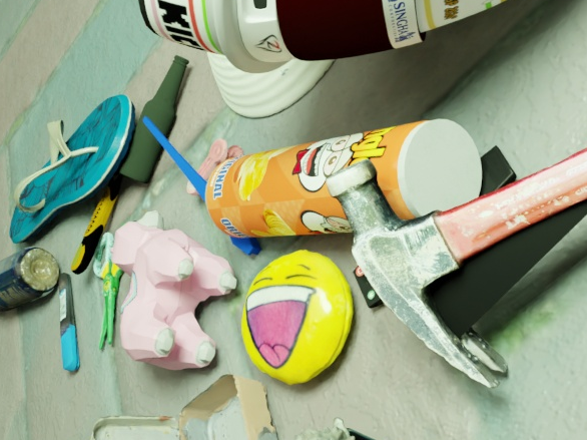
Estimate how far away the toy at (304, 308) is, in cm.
63.6
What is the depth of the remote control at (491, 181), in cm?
57.5
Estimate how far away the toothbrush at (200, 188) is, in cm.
77.2
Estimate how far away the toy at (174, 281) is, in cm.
76.9
